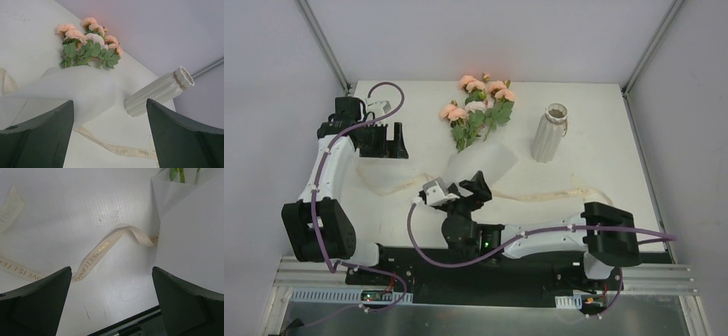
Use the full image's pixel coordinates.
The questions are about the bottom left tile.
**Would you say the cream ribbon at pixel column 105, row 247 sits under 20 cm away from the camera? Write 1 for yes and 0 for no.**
0

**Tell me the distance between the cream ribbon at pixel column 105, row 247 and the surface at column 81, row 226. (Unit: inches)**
2.5 in.

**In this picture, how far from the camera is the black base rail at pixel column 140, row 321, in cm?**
38.8 cm.

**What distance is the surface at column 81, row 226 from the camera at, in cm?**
26.1 cm.

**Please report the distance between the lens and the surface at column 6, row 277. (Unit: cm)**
24.8 cm.

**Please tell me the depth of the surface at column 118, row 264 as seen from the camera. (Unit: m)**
0.310 m.

